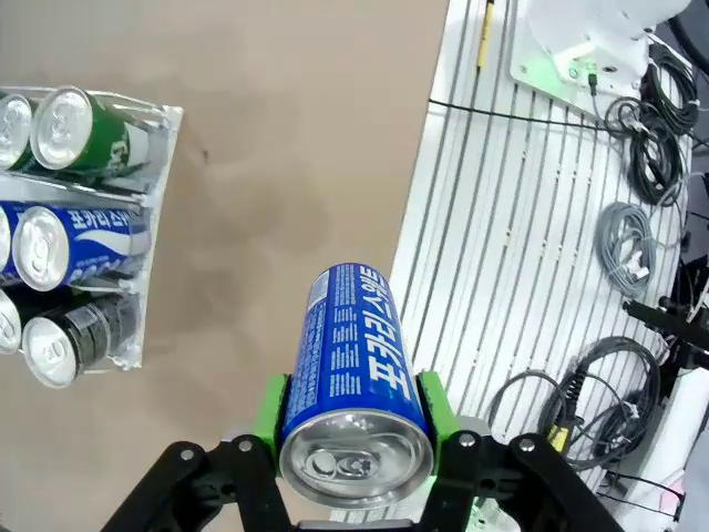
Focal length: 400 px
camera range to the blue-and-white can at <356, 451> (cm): 11.1
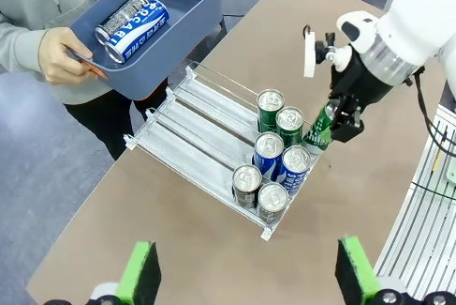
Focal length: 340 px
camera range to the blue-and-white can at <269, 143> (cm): 59.3
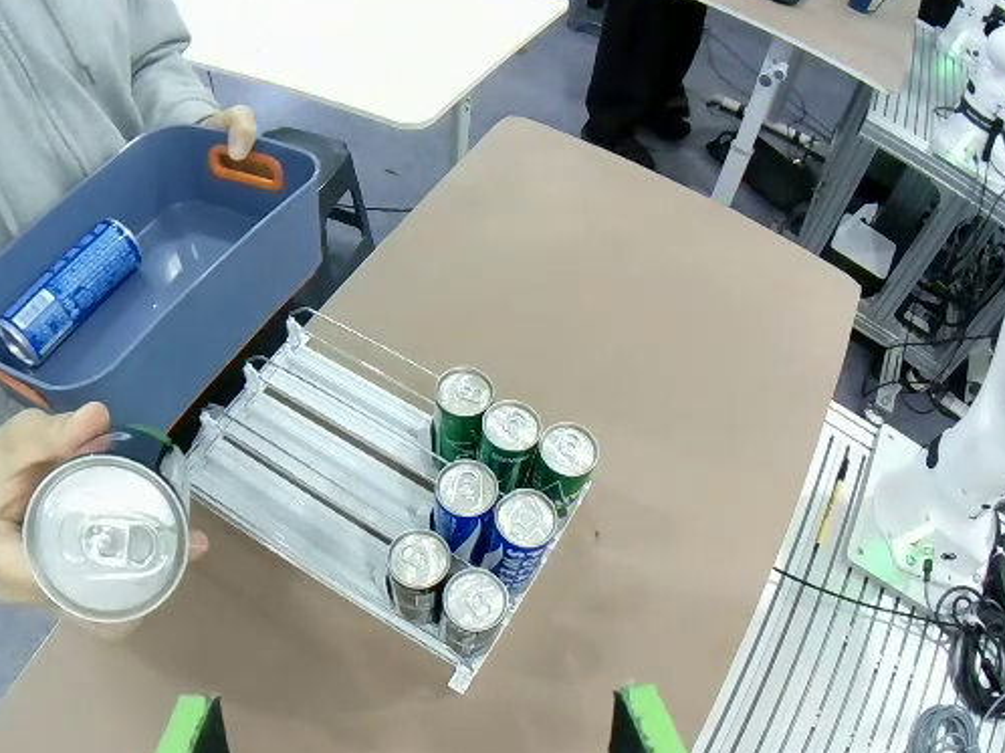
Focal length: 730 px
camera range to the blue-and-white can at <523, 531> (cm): 57.5
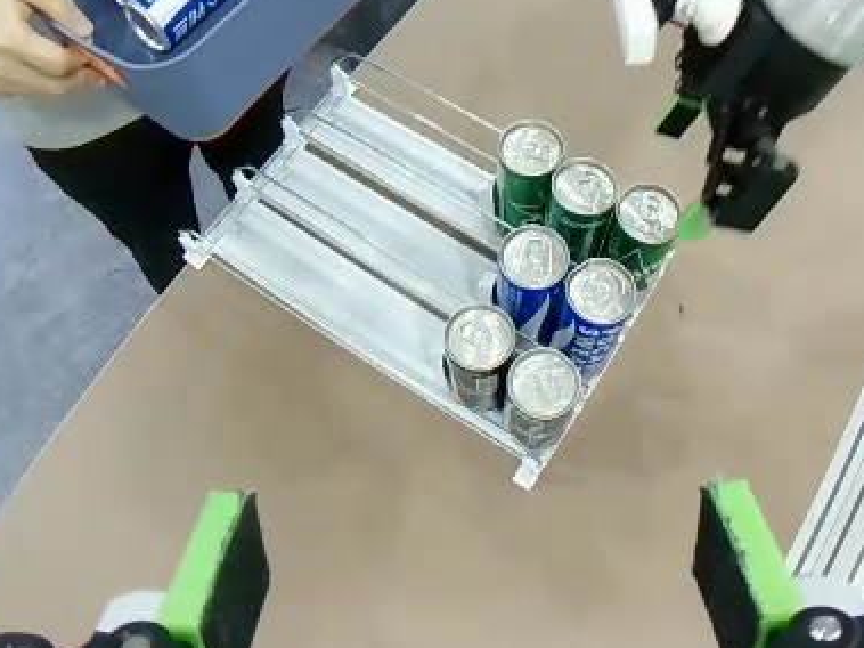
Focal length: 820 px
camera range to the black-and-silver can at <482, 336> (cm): 58.3
